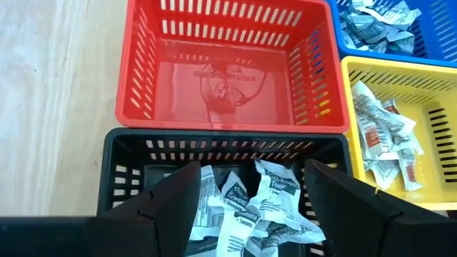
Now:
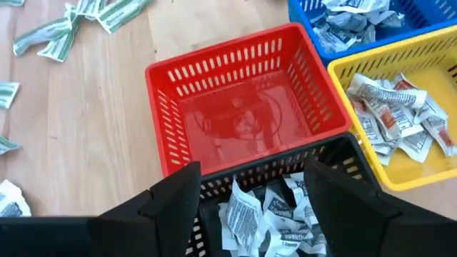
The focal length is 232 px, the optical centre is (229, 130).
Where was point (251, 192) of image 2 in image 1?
[209, 168]
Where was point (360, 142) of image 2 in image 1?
[350, 149]
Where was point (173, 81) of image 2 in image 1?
[163, 8]
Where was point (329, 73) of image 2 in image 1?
[341, 68]
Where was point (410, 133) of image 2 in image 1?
[385, 158]
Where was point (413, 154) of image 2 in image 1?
[379, 179]
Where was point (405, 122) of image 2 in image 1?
[385, 146]
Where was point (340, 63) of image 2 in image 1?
[355, 62]
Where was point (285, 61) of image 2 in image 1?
[292, 42]
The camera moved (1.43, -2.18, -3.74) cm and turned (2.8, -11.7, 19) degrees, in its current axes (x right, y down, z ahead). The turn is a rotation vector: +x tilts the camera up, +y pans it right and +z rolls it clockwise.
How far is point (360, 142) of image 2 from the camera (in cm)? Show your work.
Same point in image 1: (350, 149)
Lens distortion: small
Corrected for the turn = (350, 149) rotated by (-2.8, 11.7, -19) degrees = (419, 109)
Parallax in x = 419 − 360 = 59 px
Pixels from centre = 419 − 229 = 190 px
Depth = (focal length × move right − pixels from centre × move ahead) / parallax = (232 × 1.43 − 190 × (-3.74)) / 59 = (331.76 − (-710.6)) / 59 = 1042.36 / 59 = 17.7 cm
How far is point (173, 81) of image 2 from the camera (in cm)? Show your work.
Same point in image 1: (163, 8)
Lens distortion: small
Corrected for the turn = (163, 8) rotated by (-2.8, 11.7, -19) degrees = (181, 46)
Parallax in y = 46 − 81 = -35 px
Pixels from centre = 46 − 130 = -84 px
Depth = (focal length × move down − pixels from centre × move ahead) / parallax = (232 × (-2.18) − (-84) × (-3.74)) / (-35) = (-505.76 − 314.16) / (-35) = -819.92 / (-35) = 23.4 cm
